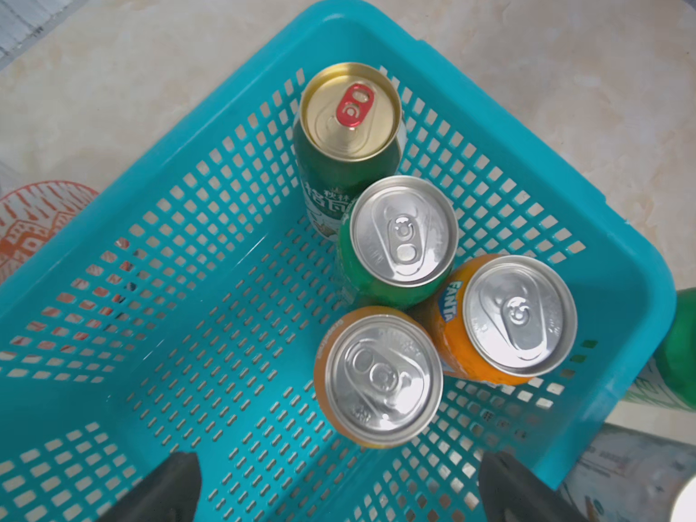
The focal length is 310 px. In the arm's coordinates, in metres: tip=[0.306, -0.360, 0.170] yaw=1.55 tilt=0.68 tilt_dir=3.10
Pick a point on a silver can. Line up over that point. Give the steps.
Silver can: at (634, 486)
Spot straight below the gripper: (326, 427)
Error right in the image ≈ 0.123 m
Error up in the image ≈ -0.019 m
Image right, in the arm's axes = (cos(yaw), sin(yaw)) = (cos(1.55), sin(1.55)) = (0.021, 1.000)
Image up, in the arm's axes = (-sin(yaw), cos(yaw)) = (-1.000, 0.021)
Move = error right × image right + error up × image up = 0.123 × (0.021, 1.000) + (-0.019) × (-1.000, 0.021) = (0.022, 0.123) m
Target = tip + move = (0.306, -0.360) + (0.022, 0.123) = (0.328, -0.237) m
Distance to move = √(0.022² + 0.123²) = 0.125 m
Lined up to begin with (within 0.02 m)? 0.125 ≥ 0.02, so no
